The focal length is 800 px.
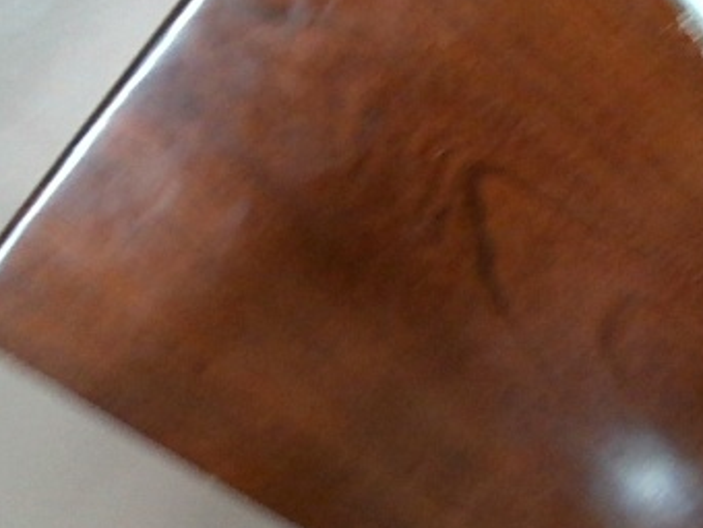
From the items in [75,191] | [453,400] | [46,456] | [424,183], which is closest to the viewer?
[75,191]

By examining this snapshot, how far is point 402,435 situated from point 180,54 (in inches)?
6.58

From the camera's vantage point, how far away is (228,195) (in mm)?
288

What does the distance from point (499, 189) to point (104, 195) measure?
0.471 feet

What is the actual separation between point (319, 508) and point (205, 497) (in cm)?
24.2

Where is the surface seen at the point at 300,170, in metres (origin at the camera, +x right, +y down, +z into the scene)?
(-0.018, -0.033, 0.291)

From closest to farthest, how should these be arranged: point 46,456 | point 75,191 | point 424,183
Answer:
point 75,191 < point 424,183 < point 46,456

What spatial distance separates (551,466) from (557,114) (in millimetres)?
151

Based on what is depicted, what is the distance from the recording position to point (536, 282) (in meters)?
0.321

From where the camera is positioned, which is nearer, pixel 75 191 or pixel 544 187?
pixel 75 191

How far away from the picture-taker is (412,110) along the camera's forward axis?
0.294 metres

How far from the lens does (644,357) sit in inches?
13.40

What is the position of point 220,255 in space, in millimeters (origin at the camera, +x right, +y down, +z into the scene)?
(-47, -3, 293)

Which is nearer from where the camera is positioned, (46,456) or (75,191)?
(75,191)

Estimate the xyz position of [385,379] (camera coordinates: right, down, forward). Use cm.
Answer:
(1.4, 4.6, 31.7)

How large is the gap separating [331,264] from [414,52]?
82 millimetres

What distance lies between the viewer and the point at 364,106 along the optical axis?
29.0cm

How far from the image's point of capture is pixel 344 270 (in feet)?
0.996

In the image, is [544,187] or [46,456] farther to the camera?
[46,456]

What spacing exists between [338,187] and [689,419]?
0.644 ft

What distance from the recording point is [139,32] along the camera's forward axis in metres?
0.466

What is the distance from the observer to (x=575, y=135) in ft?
1.014

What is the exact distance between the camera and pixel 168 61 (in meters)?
0.274
